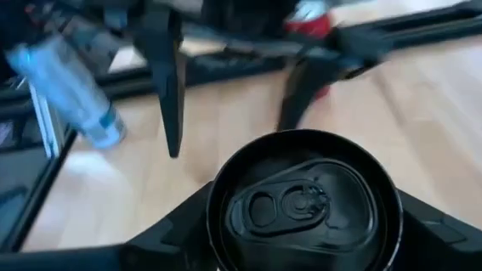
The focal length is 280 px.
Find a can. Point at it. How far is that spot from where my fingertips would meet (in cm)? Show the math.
Where the fingertips would meet: at (295, 199), depth: about 10.9 cm
Can: at (46, 62), depth: about 29.9 cm
Forward = object depth - fingertip depth = 29.9 - 10.9 = 19.0 cm
Right of the fingertips: about -25.3 cm
Down from the fingertips: about -11.6 cm
Straight-line distance = sqrt(forward^2 + right^2 + down^2) = sqrt(19.0^2 + (-25.3)^2 + (-11.6)^2) = 33.7 cm
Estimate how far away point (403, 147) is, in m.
0.319
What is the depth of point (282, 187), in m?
0.090
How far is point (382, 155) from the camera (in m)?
0.316
